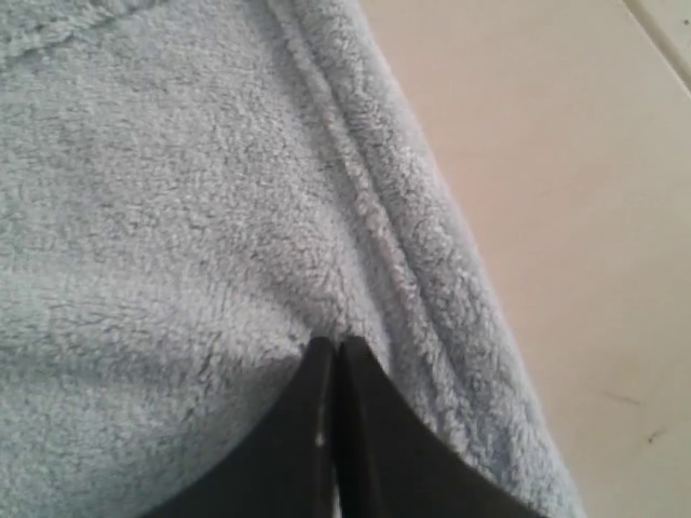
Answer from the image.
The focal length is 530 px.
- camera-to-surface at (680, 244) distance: 13.9 centimetres
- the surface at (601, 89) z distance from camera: 14.8 centimetres
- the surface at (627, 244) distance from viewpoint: 13.8 centimetres
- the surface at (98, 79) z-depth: 13.0 centimetres
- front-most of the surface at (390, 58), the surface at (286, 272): The surface at (286, 272)
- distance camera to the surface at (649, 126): 14.6 centimetres
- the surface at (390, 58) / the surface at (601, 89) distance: 5.9 centimetres
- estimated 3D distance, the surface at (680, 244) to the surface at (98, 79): 15.2 centimetres
